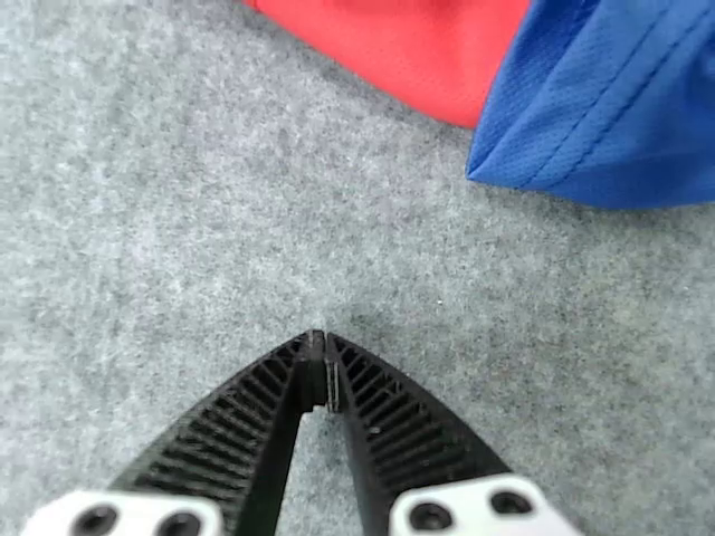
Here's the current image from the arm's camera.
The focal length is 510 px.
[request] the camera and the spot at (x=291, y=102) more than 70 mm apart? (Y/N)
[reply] Y.
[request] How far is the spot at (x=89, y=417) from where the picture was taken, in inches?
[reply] 5.4 in.
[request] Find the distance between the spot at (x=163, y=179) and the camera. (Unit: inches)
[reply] 5.5 in.
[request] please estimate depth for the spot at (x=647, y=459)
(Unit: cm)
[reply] 12.5 cm.
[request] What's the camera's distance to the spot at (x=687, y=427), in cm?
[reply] 12.5 cm.
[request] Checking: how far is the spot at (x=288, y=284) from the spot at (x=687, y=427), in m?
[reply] 0.106 m.
